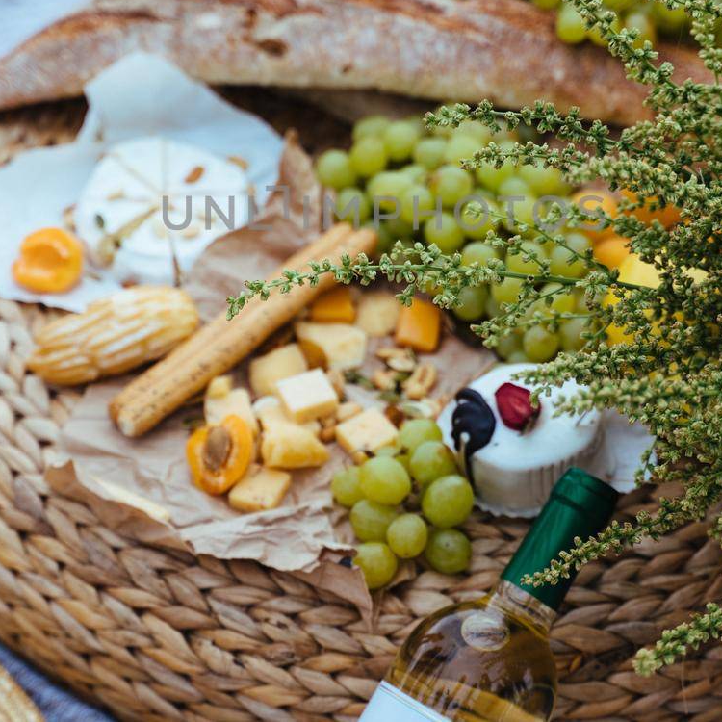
Q: Quick check: width of the white rind cheese at (159,208)?
A: 9.7 cm
Q: What width must the gripper clear to close on the breadstick at (228,337)?
A: 2.2 cm
Q: How long is the green bottle foil at (561,531) in actual size?
A: 5.4 cm
Q: Is the breadstick at (228,337) farther from the camera than the green bottle foil at (561,531), or is it the other way around?
A: The breadstick
